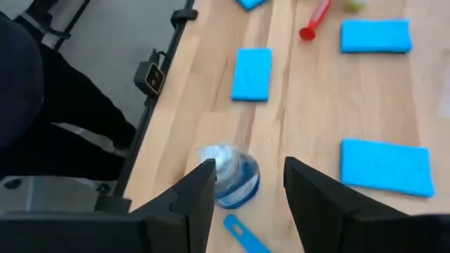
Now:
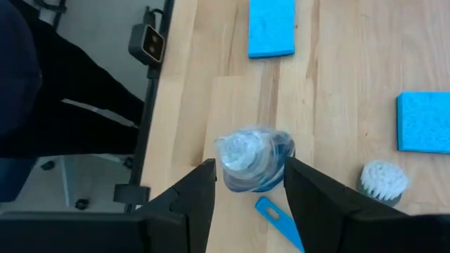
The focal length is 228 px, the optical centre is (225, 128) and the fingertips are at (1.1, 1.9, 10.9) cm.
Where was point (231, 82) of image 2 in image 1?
[215, 117]
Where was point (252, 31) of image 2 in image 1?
[237, 79]
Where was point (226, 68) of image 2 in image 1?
[212, 105]
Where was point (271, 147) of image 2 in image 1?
[237, 161]
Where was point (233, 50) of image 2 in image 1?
[219, 92]
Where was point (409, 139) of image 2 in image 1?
[348, 174]
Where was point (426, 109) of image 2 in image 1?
[361, 152]
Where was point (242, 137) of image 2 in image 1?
[216, 147]
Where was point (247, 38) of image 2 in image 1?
[232, 84]
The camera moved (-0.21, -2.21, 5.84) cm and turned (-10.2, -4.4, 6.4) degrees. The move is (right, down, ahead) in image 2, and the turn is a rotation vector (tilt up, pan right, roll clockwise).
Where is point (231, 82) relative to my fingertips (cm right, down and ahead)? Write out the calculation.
In image 1: (215, 117)
Lens distortion: small
With the camera's turn undone = (215, 117) rotated by (10.2, 4.4, -6.4) degrees = (229, 76)
Shift in y = 76 - 82 = -6 px, too small to triangulate
Estimated depth ≈ 32.3 cm
Right of the camera = (x - centre x) × depth / focal length = (231 - 225) × 32.3 / 228 = 0.8 cm
Down from the camera = (y - centre y) × depth / focal length = (82 - 128) × 32.3 / 228 = -6.5 cm
Offset = (right, down, depth) - fingertips = (0.8, -6.5, 32.3) - (1.1, 1.9, 10.9) = (-0.3, -8.4, 21.4) cm
Between the fingers? no
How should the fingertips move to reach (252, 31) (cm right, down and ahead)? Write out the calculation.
In image 1: (237, 79)
Lens distortion: small
With the camera's turn undone = (237, 79) rotated by (10.2, 4.4, -6.4) degrees = (248, 32)
Shift in x = 248 - 252 = -4 px, too small to triangulate
Estimated depth ≈ 31.3 cm
Right of the camera = (x - centre x) × depth / focal length = (252 - 225) × 31.3 / 228 = 3.7 cm
Down from the camera = (y - centre y) × depth / focal length = (31 - 128) × 31.3 / 228 = -13.3 cm
Offset = (right, down, depth) - fingertips = (3.7, -13.3, 31.3) - (1.1, 1.9, 10.9) = (2.6, -15.2, 20.4) cm
Between the fingers? no
